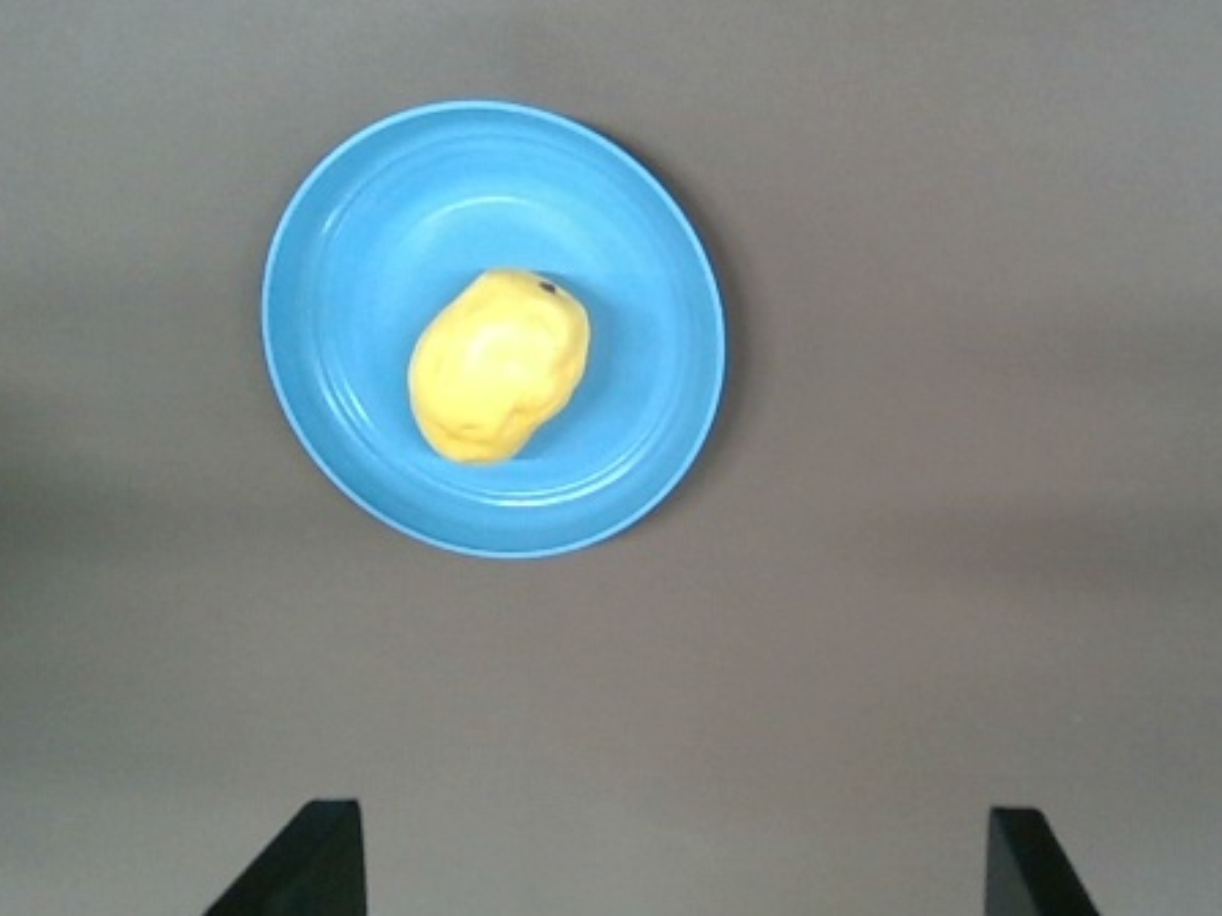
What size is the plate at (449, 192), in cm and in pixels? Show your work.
Real size ≈ 20.0 cm
Opposite edges: (263, 329), (723, 329)
Size in pixels = 723 − 263 = 460 px
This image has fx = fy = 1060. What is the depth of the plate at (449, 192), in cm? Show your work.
Distance = focal length × real size / size in pixels = 1060 × 20.0 / 460 = 46.1 cm
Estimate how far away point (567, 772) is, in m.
0.547
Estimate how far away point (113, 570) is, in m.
0.524
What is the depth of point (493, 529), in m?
0.490
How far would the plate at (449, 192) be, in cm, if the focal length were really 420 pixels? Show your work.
Distance = focal length × real size / size in pixels = 420 × 20.0 / 460 = 18.3 cm
